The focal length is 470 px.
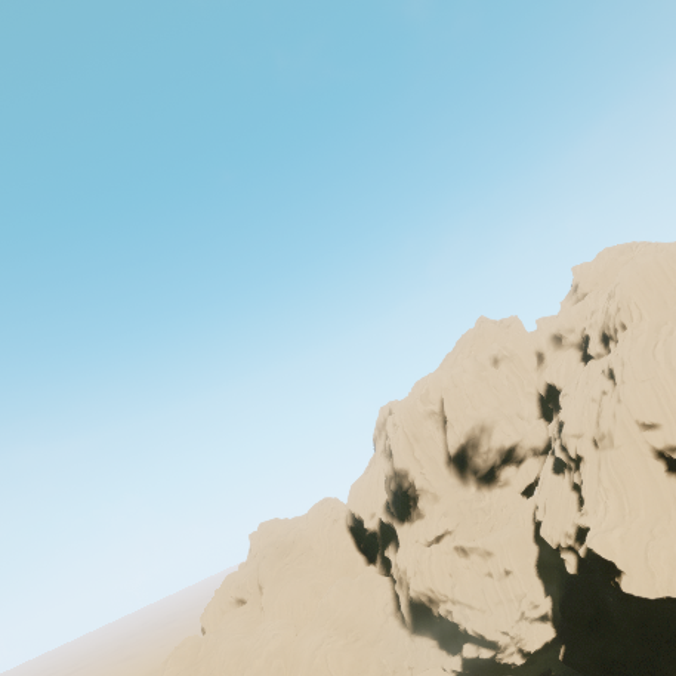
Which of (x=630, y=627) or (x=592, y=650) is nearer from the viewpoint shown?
(x=630, y=627)

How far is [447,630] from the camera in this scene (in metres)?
66.0

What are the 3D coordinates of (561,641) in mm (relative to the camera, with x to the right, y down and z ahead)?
(26899, 37198, 58573)

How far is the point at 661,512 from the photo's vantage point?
155ft

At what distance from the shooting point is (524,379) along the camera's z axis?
79.9 metres

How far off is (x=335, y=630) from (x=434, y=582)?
69.1 ft

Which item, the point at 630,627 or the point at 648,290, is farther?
the point at 648,290

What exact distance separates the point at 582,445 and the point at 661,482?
8.83 m

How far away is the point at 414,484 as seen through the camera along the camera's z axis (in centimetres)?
7114

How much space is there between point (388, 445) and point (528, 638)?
30.6 m

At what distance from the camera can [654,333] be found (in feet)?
182

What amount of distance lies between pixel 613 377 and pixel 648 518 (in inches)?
625

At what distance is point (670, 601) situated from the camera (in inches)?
1726

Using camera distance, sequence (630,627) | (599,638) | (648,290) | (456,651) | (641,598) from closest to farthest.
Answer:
1. (641,598)
2. (630,627)
3. (599,638)
4. (648,290)
5. (456,651)

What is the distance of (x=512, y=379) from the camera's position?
79.8m

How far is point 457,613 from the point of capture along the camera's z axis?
61883 mm

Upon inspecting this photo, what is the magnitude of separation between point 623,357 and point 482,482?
29.6 m

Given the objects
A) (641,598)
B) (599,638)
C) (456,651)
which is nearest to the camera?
(641,598)

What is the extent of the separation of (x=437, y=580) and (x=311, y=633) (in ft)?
81.1

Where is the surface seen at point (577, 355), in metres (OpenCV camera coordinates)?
(33.92, 2.94, 70.96)

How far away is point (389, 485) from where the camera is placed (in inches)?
3014

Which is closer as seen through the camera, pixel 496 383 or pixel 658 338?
pixel 658 338

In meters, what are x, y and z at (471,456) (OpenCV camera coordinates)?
(19.52, 18.03, 71.87)
